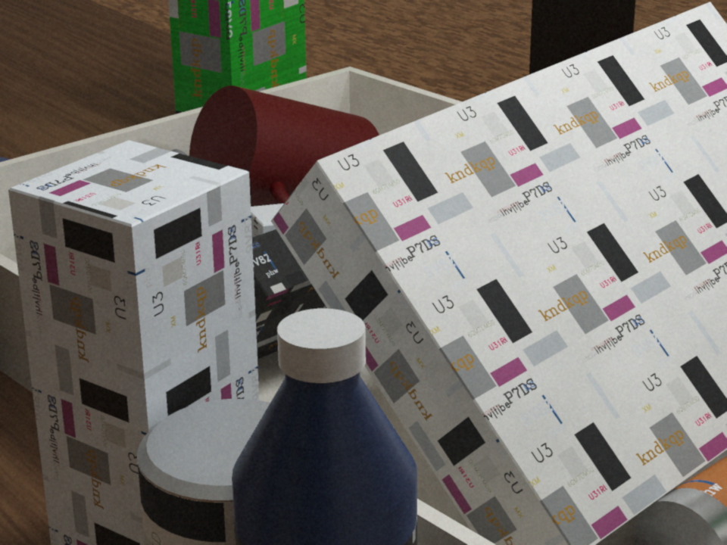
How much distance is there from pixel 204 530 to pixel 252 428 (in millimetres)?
51

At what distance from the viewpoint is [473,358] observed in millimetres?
637

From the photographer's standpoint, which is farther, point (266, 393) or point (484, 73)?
point (484, 73)

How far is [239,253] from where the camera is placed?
0.617 metres

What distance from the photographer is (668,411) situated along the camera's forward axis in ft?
2.204

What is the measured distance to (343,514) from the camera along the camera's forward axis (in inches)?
19.15

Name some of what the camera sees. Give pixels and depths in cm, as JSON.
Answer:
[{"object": "bottle", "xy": [324, 448], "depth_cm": 48.7}]

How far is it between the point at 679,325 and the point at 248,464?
280mm

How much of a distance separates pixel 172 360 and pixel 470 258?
15.1 centimetres

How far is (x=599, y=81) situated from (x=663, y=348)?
0.505ft

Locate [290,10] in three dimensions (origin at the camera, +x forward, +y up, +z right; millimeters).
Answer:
(1195, 217, -61)

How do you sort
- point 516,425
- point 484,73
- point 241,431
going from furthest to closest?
1. point 484,73
2. point 516,425
3. point 241,431

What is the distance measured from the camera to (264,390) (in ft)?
2.723

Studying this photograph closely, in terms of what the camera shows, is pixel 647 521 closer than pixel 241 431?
No

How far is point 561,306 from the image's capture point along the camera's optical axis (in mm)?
673

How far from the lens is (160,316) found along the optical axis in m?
0.583

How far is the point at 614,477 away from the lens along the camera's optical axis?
2.101 feet

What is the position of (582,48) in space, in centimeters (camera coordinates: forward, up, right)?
(340.1, 52.8, 51.7)
